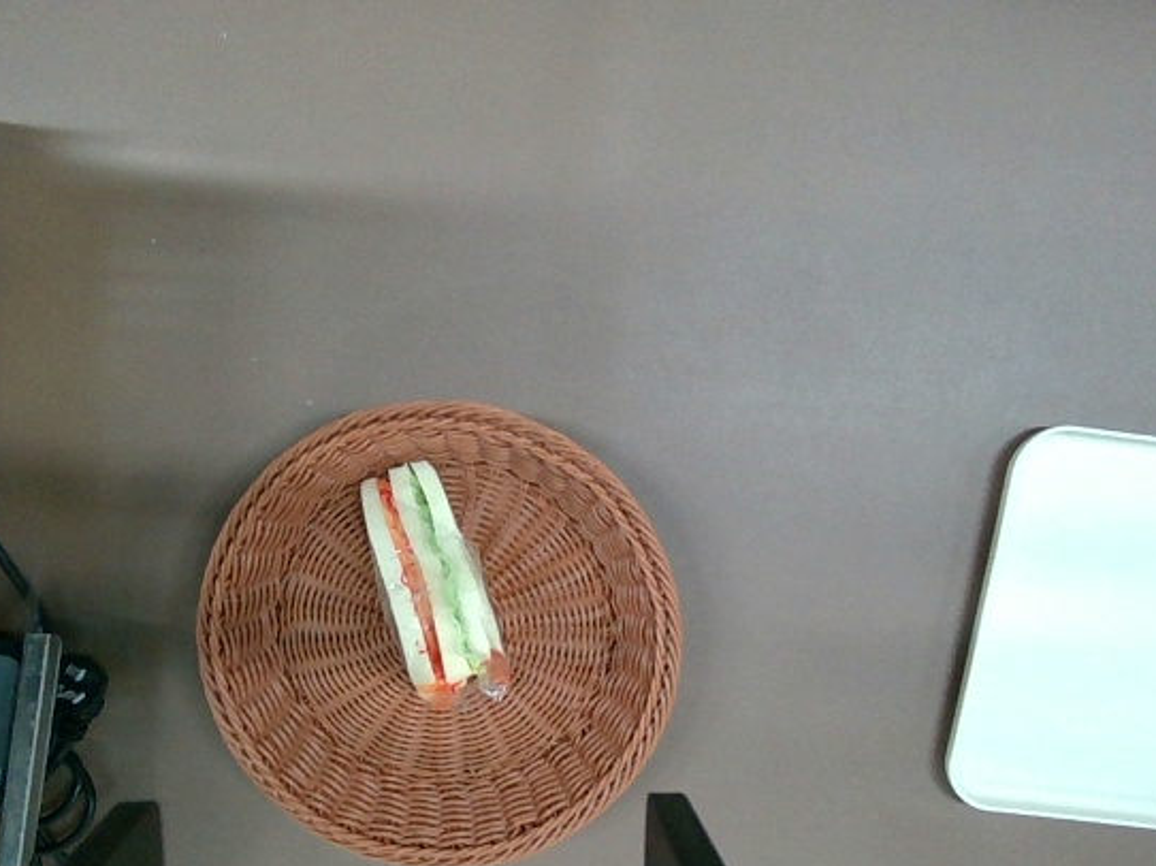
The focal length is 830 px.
| estimated width of the sandwich (cm) | 5.5 |
| the basket at pixel column 480, row 783 to the sandwich at pixel column 438, row 602 straight line (cm) | 17.2 |
| more remote of the basket and the sandwich | basket |
